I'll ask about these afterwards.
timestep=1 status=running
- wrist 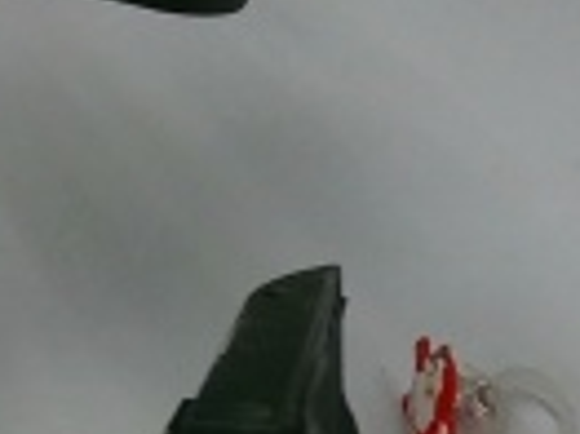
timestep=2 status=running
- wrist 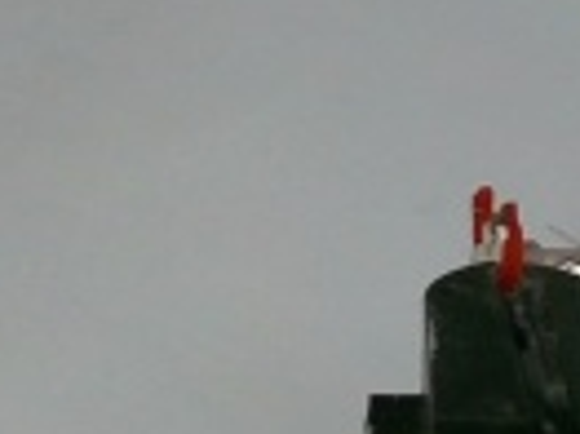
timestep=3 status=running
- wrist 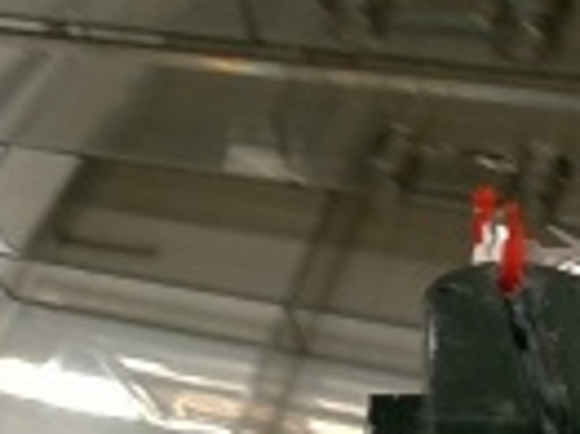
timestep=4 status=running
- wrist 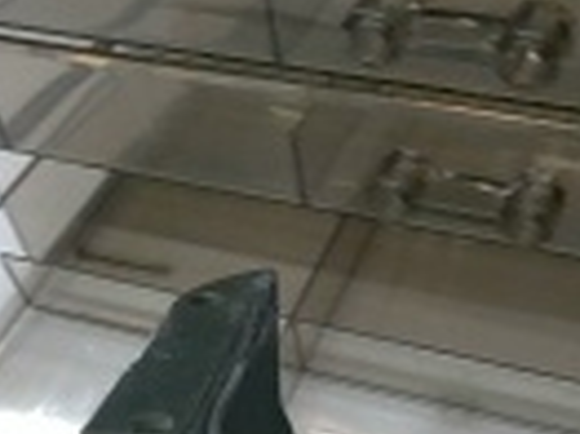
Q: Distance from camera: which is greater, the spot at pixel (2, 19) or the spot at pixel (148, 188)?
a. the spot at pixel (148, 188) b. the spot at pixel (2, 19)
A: a. the spot at pixel (148, 188)
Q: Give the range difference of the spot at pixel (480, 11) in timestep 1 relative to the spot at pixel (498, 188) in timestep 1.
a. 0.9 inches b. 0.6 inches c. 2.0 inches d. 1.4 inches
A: c. 2.0 inches
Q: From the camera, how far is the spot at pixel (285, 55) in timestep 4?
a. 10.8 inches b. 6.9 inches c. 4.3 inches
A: b. 6.9 inches
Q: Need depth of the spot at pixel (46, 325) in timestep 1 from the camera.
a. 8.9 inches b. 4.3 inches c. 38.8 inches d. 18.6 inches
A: a. 8.9 inches
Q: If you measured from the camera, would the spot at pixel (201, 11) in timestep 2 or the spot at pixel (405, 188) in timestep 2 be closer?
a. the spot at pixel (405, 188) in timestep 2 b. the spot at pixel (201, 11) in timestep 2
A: a. the spot at pixel (405, 188) in timestep 2
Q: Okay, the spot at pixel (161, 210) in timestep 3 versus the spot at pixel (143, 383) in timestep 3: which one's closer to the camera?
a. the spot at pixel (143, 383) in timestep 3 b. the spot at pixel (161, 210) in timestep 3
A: a. the spot at pixel (143, 383) in timestep 3
